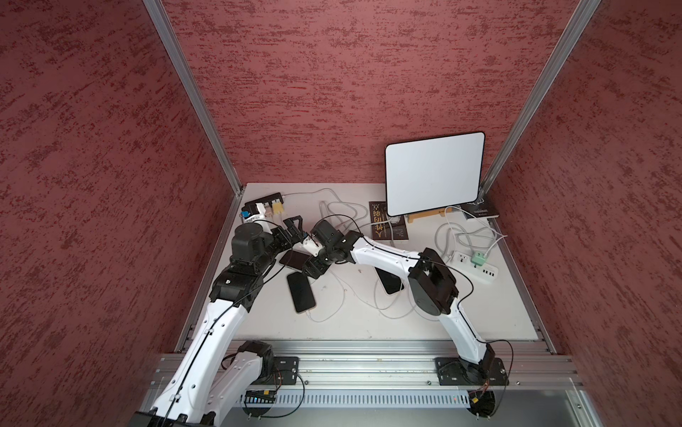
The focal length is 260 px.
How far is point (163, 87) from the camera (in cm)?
77.3
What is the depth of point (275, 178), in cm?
123.8
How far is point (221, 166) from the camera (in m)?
1.14
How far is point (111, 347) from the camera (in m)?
0.60
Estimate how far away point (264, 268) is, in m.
0.58
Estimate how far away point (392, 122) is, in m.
1.01
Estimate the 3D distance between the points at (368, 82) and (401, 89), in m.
0.12
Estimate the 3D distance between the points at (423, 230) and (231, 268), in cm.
76.9
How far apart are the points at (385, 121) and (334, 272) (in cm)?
61.1
